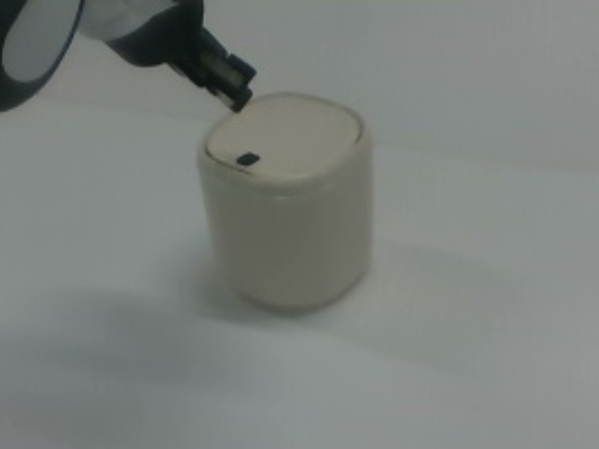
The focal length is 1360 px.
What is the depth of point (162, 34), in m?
0.91
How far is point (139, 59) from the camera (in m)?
0.93
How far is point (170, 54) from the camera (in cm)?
93.3
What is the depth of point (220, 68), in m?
0.95
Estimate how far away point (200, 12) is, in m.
0.93
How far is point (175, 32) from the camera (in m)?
0.92
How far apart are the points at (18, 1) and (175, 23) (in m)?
0.17
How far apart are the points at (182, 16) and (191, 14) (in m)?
0.009
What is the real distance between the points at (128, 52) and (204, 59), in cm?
5.8
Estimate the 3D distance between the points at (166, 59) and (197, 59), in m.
0.02
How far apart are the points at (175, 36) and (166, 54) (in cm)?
1.5
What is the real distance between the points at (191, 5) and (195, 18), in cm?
1.1
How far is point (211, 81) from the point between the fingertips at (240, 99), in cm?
6.3
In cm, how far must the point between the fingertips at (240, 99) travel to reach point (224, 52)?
7.3
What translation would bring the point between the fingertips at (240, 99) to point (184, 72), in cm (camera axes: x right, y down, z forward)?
-4.6, -1.4, -8.6
